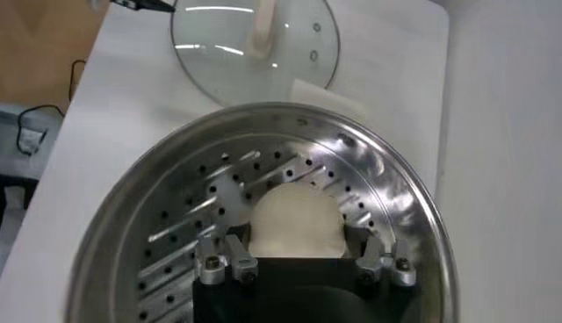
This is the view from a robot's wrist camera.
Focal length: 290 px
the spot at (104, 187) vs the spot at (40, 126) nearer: The spot at (104, 187)
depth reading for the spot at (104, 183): 39.4 cm
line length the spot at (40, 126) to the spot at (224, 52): 72.6 cm
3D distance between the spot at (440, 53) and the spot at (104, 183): 63.2 cm
